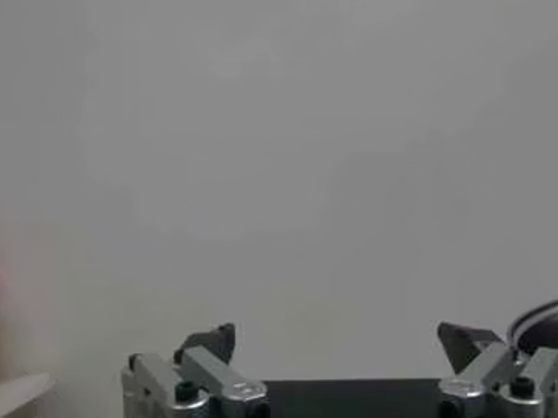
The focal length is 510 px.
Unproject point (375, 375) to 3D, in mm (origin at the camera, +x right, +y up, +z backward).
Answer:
(125, -214, -640)

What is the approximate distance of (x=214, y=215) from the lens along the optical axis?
674mm

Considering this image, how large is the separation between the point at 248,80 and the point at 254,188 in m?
0.140

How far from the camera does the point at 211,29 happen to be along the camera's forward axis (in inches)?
26.46

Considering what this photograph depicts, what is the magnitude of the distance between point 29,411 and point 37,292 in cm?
16.4

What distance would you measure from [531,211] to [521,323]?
24.0cm

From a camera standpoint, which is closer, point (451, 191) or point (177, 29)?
point (451, 191)

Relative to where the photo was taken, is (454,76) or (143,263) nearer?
(454,76)

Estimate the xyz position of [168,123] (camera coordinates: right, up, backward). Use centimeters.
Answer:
(-14.6, 11.3, -68.3)

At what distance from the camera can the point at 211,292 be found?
26.57 inches

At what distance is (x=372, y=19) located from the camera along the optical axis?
63.9 cm

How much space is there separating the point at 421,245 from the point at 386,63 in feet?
0.771

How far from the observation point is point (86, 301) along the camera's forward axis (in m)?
0.702

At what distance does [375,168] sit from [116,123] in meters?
0.352

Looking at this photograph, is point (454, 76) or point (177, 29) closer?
point (454, 76)

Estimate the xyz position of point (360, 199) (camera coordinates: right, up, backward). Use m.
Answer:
(0.105, 0.013, -0.644)

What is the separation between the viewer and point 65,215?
0.707 meters

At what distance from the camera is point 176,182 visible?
68.2 cm

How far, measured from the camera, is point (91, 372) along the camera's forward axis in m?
0.701

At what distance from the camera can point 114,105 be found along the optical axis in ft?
2.278

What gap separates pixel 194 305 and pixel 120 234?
13.8 cm
